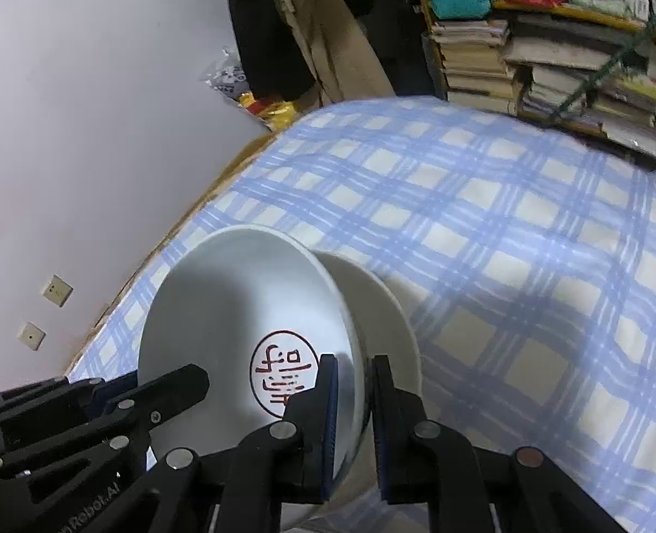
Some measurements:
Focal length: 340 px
How far is the plain wall seen at column 189, row 126 from where the picture was taken?
Around 38.0 inches.
How far is pixel column 144, row 212 from where the picture was taken?
Around 39.1 inches.
How far is pixel column 449, row 451 from where the picture was taken?
Around 2.5 inches.
How far is pixel column 110, row 50 from where the picture was taken?
Around 26.6 inches.
How far is pixel column 491, row 458 from where the picture was taken?
Around 2.6 inches.
How far is pixel column 329, row 456 from where the picture was taken?
Around 2.9 inches.
